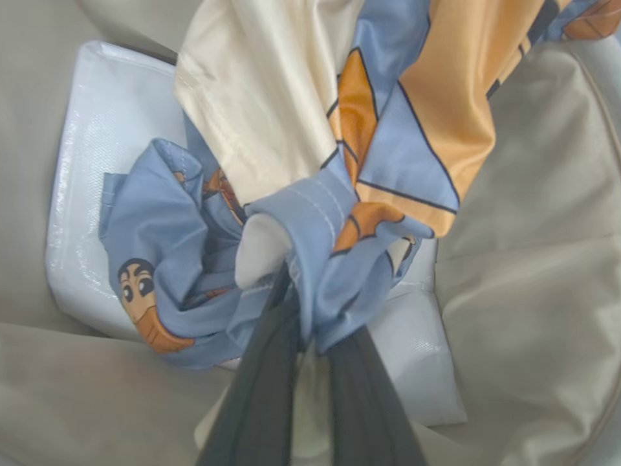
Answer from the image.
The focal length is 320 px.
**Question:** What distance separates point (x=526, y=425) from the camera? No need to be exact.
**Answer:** 13 centimeters

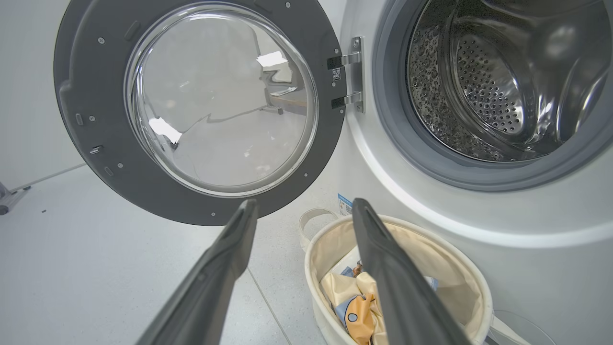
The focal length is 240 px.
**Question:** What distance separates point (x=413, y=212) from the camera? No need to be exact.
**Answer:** 47 centimeters

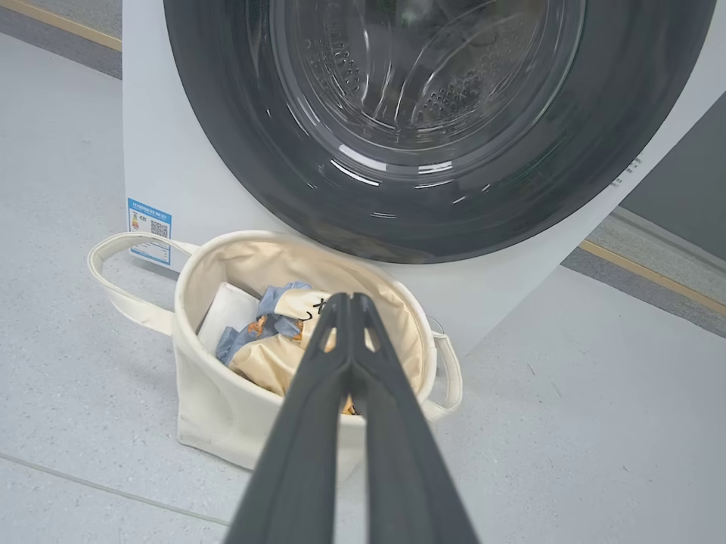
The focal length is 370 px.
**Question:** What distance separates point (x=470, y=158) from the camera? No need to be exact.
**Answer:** 44 centimeters

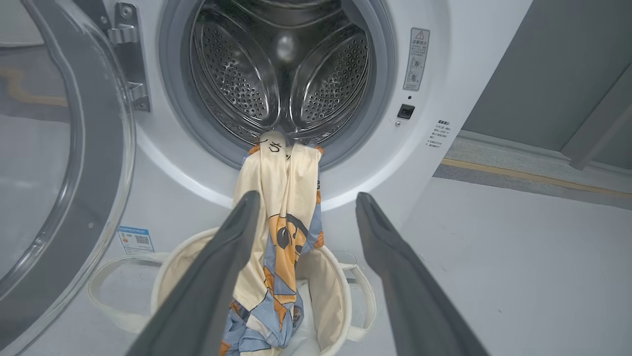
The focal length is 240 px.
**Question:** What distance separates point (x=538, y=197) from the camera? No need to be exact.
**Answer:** 126 centimeters

